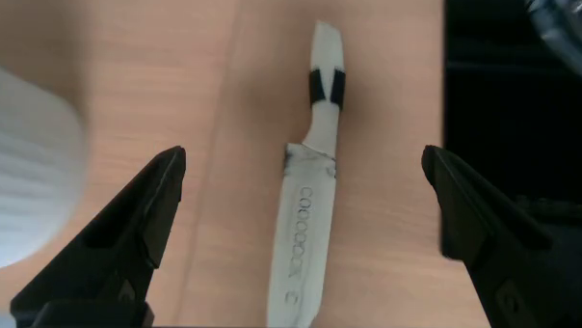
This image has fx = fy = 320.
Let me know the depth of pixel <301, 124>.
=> 0.266 meters
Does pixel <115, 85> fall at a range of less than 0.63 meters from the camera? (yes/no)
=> yes
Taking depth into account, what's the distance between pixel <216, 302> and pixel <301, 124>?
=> 0.153 meters
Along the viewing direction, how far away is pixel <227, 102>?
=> 0.277 meters
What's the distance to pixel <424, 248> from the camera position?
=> 0.231 meters
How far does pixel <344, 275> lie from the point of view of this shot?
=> 0.229 meters
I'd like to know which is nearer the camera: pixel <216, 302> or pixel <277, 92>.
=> pixel <216, 302>
